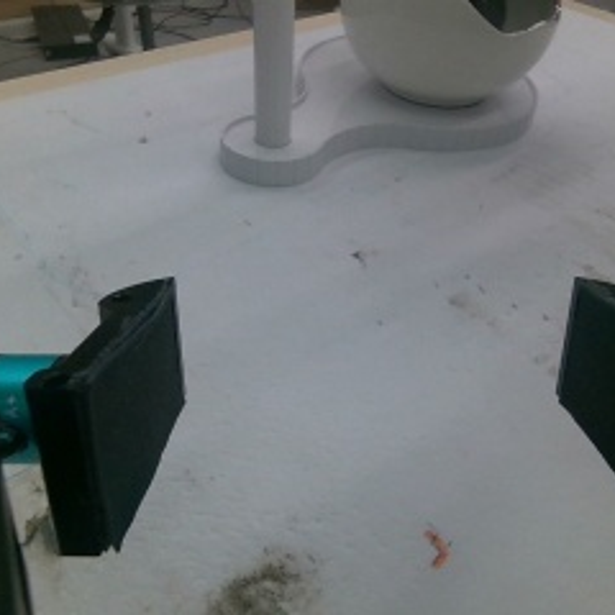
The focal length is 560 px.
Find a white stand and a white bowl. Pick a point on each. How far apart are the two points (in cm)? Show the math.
White stand: at (352, 116), depth ≈ 34.2 cm
White bowl: at (426, 44), depth ≈ 31.2 cm
Gap in the image plane ≈ 5.0 cm
Depth gap = 34.2 - 31.2 = 3.0 cm
Distance = √(gap in the image plane² + depth gap²) = √(5.0² + 3.0²) = 5.8 cm
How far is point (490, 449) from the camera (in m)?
0.195
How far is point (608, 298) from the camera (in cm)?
9.3
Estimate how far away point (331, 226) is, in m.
0.282
